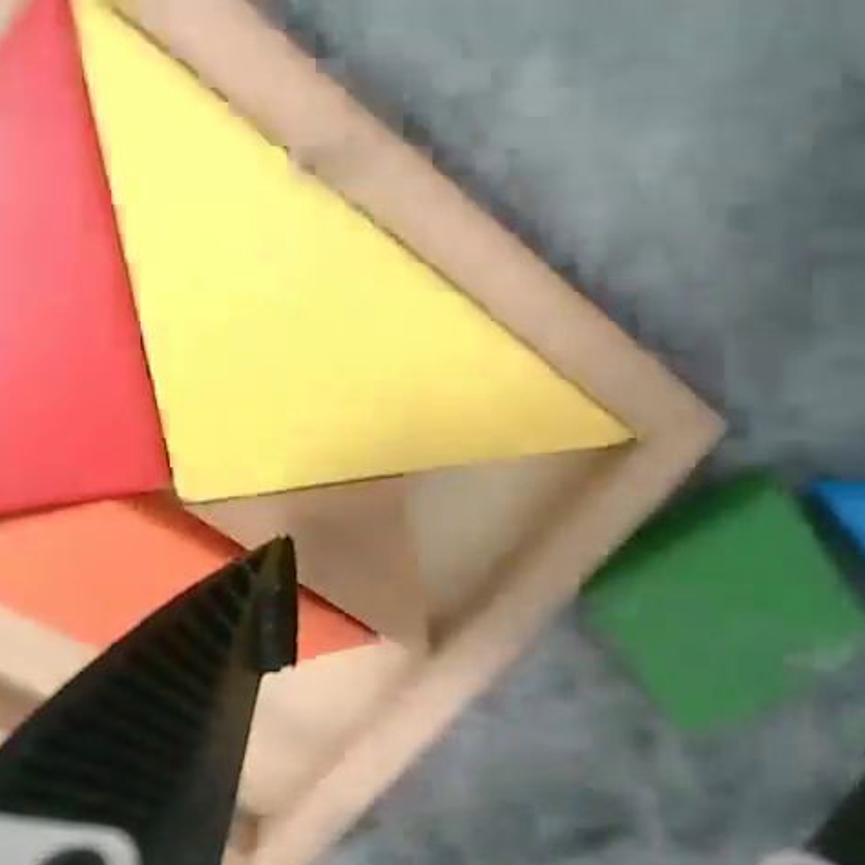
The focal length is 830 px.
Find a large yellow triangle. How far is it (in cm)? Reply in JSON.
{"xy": [314, 354], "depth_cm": 11.9}
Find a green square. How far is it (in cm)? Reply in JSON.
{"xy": [723, 603], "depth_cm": 13.9}
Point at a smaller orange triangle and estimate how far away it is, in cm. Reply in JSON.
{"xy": [83, 570], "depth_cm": 13.0}
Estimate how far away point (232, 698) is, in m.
0.100
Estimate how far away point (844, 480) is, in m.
0.140
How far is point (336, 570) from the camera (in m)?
0.138
